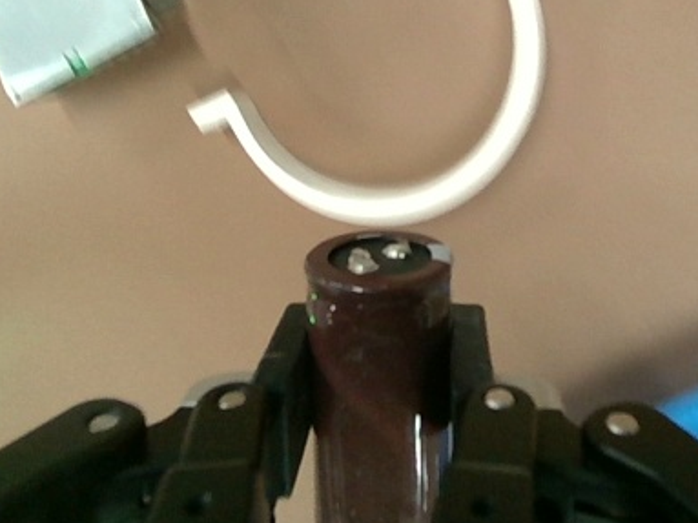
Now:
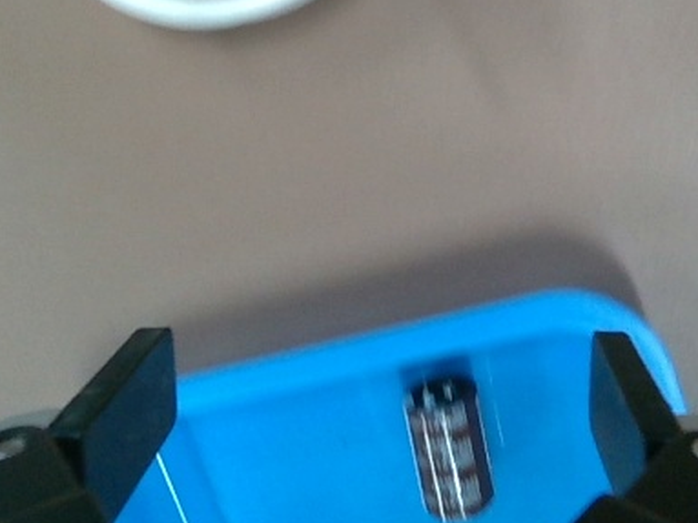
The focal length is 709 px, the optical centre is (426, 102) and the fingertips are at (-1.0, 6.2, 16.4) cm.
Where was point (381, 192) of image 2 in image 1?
[572, 318]
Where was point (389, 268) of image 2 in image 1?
[591, 379]
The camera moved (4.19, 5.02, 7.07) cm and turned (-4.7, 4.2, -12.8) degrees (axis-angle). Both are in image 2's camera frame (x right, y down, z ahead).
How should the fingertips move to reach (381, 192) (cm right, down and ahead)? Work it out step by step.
In image 1: (572, 318)
Lens distortion: small
Without the rotation = (572, 318) rotated by (4.7, -4.2, 12.8) degrees = (473, 275)
Parallax in x = 473 - 381 = 92 px
Pixels from centre = 473 - 426 = 47 px
Depth = (focal length * move right - pixels from centre * move ahead) / parallax = (709 * 4.19 - 47 * 7.07) / 92 = (2970.71 - 332.29) / 92 = 2638.42 / 92 = 28.7 cm
Right of the camera = (x - centre x) * depth / focal length = (381 - 426) * 28.7 / 709 = -1.8 cm
Down from the camera = (y - centre y) * depth / focal length = (192 - 102) * 28.7 / 709 = 3.6 cm
From the fingertips = (right, down, depth) - fingertips = (-1.8, 3.6, 28.7) - (-1.0, 6.2, 16.4) = (-0.8, -2.6, 12.3) cm
Would closing now pinch that exact spot? no
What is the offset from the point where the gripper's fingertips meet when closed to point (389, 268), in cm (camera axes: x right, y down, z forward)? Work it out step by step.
In image 1: (591, 379)
Lens distortion: small
Without the rotation = (591, 379) rotated by (4.7, -4.2, 12.8) degrees = (477, 334)
Parallax in x = 477 - 389 = 88 px
Pixels from centre = 477 - 426 = 51 px
Depth = (focal length * move right - pixels from centre * move ahead) / parallax = (709 * 4.19 - 51 * 7.07) / 88 = (2970.71 - 360.57) / 88 = 2610.14 / 88 = 29.7 cm
Right of the camera = (x - centre x) * depth / focal length = (389 - 426) * 29.7 / 709 = -1.5 cm
Down from the camera = (y - centre y) * depth / focal length = (268 - 102) * 29.7 / 709 = 7.0 cm
From the fingertips = (right, down, depth) - fingertips = (-1.5, 7.0, 29.7) - (-1.0, 6.2, 16.4) = (-0.5, 0.8, 13.3) cm
Would closing now pinch that exact spot? no
